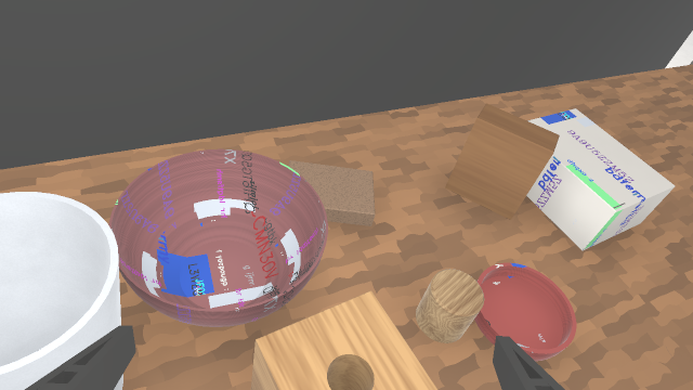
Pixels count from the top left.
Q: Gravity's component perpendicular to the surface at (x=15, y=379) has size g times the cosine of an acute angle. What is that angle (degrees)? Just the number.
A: 83
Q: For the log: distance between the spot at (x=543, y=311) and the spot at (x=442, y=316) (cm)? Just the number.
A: 10.0
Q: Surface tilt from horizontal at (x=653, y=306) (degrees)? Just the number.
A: 0
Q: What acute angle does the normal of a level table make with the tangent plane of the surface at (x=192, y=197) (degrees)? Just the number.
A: 32
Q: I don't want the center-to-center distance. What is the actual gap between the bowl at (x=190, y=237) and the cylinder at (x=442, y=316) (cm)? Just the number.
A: 7.5
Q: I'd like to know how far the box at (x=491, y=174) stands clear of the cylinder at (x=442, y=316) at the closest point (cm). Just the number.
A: 11.4
